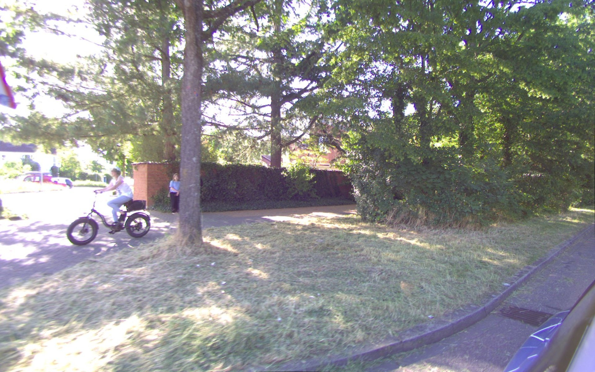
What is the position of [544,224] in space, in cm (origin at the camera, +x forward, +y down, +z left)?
(1021, 135, -834)

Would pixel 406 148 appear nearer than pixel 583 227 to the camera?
Yes

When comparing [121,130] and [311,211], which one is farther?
[311,211]

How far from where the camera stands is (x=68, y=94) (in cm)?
920

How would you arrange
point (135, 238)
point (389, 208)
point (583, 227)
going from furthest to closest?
point (583, 227) > point (389, 208) > point (135, 238)

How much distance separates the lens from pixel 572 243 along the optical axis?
786cm

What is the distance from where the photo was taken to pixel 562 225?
10.4m

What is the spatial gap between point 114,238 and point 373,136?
671cm

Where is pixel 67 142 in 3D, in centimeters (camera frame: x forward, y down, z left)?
(1105, -140, 813)

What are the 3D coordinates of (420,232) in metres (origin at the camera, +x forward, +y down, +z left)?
(7.91, 1.23, -3.26)

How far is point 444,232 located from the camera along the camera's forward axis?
8088mm

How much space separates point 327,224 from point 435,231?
2.96m

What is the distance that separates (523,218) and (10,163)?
2425 inches

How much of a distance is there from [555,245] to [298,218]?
702 centimetres

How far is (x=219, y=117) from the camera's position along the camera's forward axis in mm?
11996

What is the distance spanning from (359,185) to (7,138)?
36.9ft

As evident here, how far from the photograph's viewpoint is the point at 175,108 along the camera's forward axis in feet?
34.2

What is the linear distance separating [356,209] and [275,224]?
3.11 metres

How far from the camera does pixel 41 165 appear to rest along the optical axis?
60.9m

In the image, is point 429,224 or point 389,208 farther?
point 389,208

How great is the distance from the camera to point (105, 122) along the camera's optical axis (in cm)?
1007

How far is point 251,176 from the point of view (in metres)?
16.7

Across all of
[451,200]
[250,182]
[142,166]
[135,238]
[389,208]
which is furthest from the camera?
[250,182]
